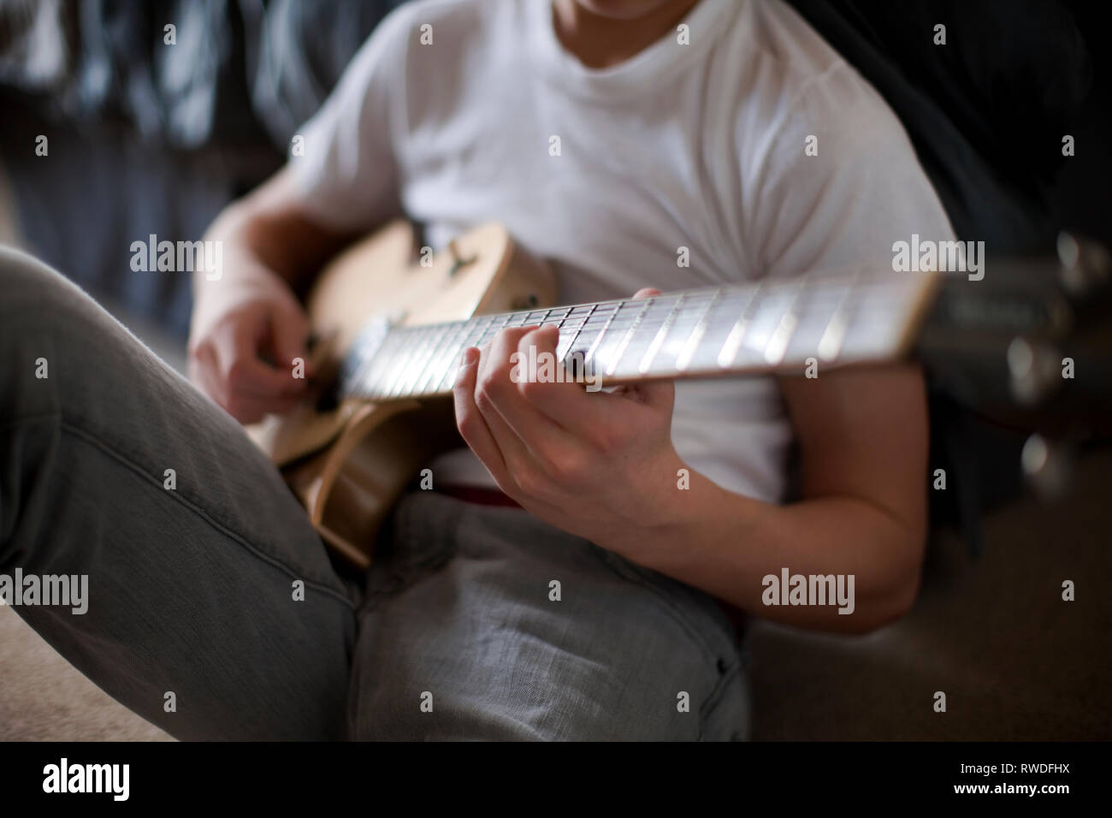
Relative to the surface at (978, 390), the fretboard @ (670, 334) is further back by 8 cm.
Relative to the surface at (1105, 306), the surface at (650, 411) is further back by 12 cm.
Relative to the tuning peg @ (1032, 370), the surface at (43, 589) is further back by 13 cm.
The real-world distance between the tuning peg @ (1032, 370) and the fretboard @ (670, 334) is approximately 18 cm.
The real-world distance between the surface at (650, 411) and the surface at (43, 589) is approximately 36 cm.
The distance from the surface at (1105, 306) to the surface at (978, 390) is 7 cm.
